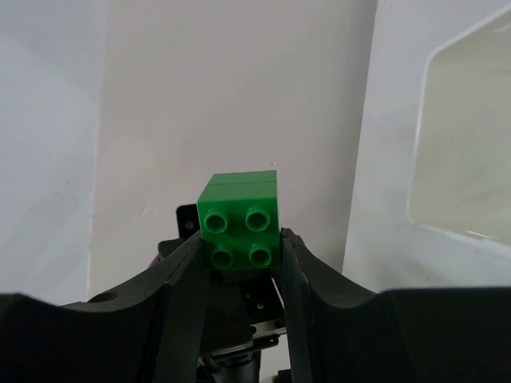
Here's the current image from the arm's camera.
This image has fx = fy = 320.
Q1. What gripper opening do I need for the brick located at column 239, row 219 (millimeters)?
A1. 31

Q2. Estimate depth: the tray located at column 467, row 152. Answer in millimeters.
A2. 258

